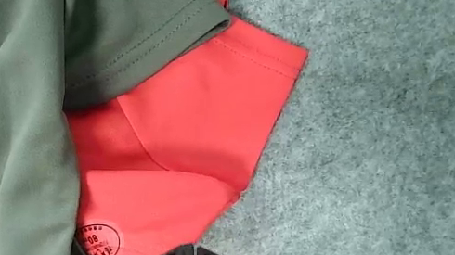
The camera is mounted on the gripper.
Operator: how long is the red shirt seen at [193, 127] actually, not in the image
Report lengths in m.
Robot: about 0.134 m
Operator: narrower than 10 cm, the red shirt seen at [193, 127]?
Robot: yes
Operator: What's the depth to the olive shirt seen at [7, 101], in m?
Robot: about 0.202 m
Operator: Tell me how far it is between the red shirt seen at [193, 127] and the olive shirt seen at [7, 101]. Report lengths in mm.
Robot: about 94 mm
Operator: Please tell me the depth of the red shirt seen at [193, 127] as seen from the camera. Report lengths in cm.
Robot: about 23.6 cm
